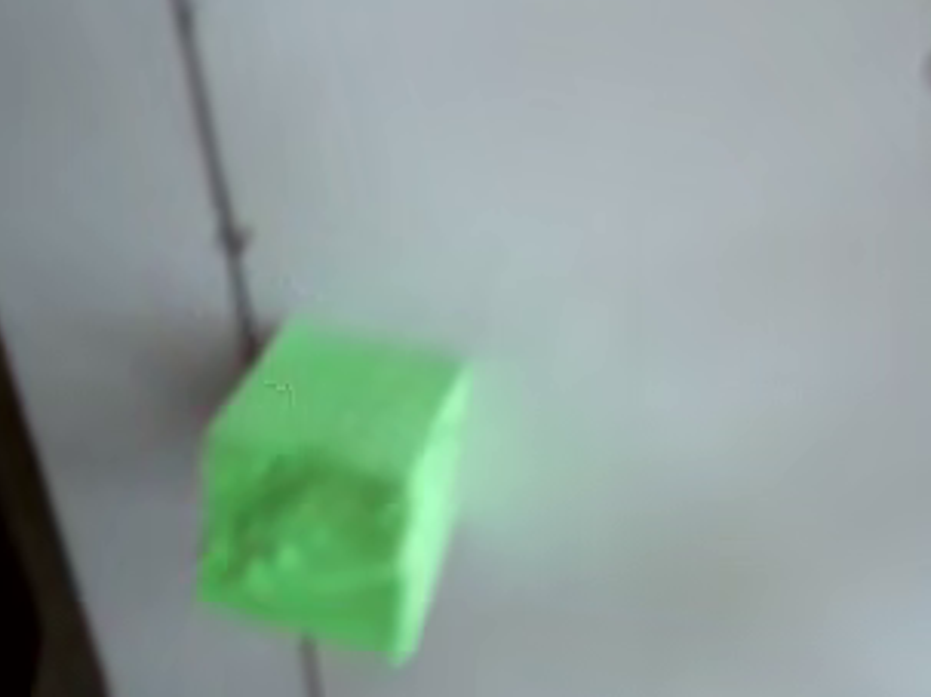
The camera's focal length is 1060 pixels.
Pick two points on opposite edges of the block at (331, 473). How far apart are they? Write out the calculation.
True span ≈ 4.1 cm
Endpoints: (289, 632), (368, 335)
Apparent span = √((368 - 289)² + (632 - 335)²) = 307 px
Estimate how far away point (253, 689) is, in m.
0.194
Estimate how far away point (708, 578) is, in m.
0.150
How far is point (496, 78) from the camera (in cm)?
12.4
